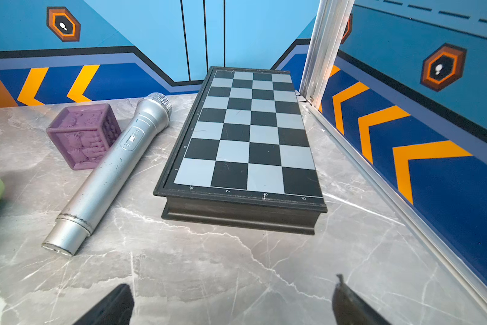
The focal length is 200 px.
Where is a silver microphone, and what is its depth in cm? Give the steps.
Pixel: (112, 171)
Edge pixels: (56, 251), (166, 97)
Size in the image = √((166 - 56)² + (251 - 97)²) = 189 px
Physical size ≈ 22.3 cm
Depth = focal length × physical size / size in the image = 200 × 22.3 / 189 = 23.6 cm
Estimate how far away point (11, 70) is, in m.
0.35
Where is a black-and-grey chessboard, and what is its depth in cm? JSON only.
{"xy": [248, 133], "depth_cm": 25.6}
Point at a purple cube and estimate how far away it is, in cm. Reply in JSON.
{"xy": [84, 139], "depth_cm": 23.6}
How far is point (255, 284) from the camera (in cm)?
17.3
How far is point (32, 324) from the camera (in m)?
0.15
